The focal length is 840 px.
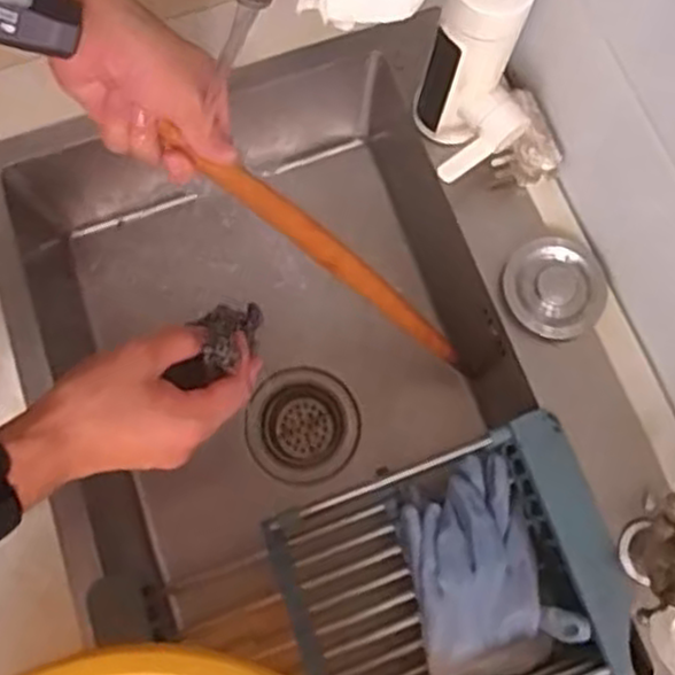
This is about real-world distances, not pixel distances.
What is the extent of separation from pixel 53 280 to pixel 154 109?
32.8 centimetres

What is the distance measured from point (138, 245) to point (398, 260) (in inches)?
10.78

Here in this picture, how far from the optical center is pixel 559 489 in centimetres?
67.9

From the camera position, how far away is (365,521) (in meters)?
0.74

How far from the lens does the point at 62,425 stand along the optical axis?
1.623ft

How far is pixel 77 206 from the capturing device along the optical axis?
822 mm

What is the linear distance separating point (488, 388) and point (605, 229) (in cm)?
20.2

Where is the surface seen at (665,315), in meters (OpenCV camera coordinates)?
(0.261, -0.019, 0.675)

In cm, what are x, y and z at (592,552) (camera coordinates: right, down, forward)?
(19.3, 15.9, 66.9)

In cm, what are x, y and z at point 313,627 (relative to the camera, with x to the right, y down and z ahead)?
(-1.9, 22.8, 72.0)

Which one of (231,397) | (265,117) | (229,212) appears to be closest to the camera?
(231,397)

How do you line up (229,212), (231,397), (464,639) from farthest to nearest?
(229,212), (464,639), (231,397)

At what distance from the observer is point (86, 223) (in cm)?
85.4

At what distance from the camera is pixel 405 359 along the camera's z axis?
0.89m

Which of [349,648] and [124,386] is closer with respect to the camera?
[124,386]

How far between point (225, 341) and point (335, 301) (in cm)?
31.5

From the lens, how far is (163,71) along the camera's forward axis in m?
0.49

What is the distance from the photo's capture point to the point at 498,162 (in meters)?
0.71

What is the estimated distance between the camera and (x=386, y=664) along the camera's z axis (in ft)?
2.35

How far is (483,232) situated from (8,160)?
414 mm

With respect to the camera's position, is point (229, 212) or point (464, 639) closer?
point (464, 639)

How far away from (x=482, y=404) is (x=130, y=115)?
0.46 m
